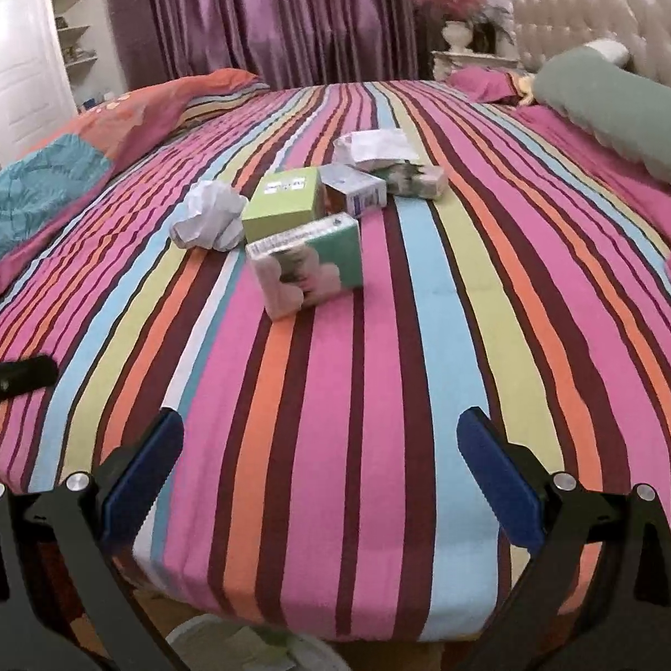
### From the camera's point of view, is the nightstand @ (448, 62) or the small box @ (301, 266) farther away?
nightstand

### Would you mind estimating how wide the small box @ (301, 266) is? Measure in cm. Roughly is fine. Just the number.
7

